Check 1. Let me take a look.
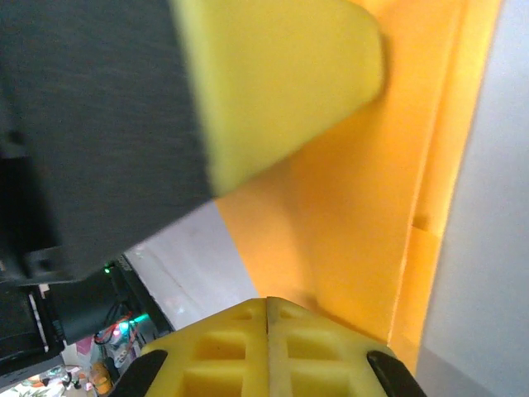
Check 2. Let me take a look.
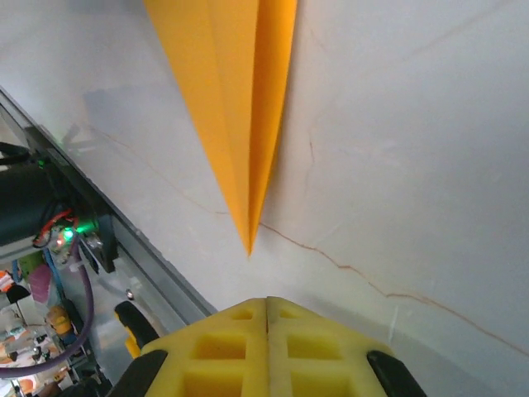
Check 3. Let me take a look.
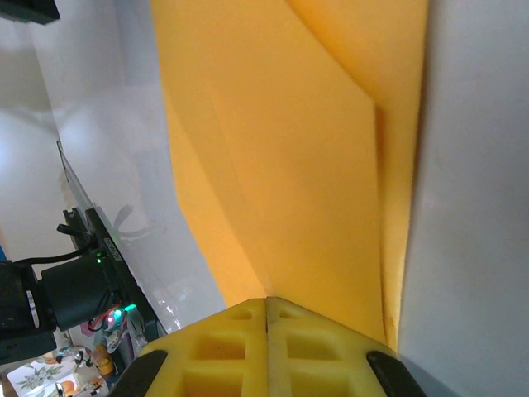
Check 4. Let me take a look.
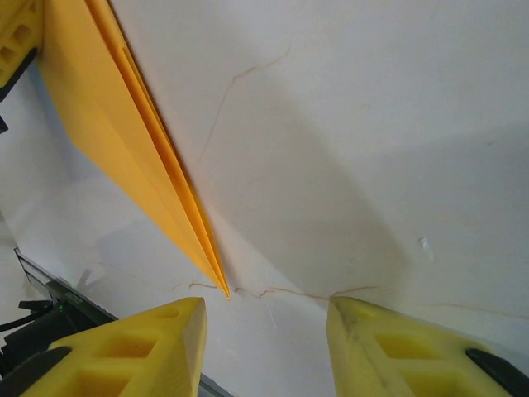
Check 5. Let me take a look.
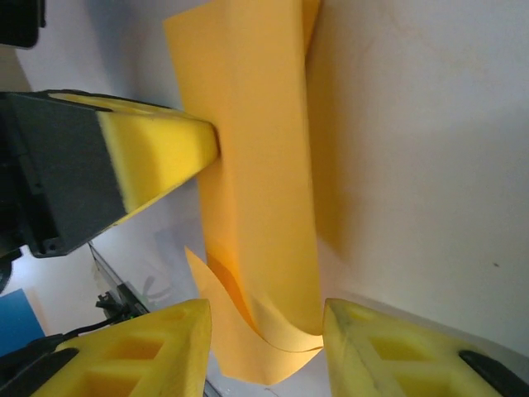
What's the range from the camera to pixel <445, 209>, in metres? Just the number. 0.069
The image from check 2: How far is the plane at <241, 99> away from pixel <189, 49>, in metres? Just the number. 0.029
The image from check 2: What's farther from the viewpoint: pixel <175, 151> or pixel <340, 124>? pixel <175, 151>
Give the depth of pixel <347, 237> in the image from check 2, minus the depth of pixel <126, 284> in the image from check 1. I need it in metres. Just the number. -0.221
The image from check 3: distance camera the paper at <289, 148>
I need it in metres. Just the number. 0.070
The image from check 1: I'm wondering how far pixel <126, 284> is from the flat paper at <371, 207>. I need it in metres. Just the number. 0.285
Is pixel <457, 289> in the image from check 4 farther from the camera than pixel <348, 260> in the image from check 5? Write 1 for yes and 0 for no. 0
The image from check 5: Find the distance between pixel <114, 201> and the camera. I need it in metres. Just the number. 0.111
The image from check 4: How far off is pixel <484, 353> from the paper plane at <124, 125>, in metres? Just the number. 0.139
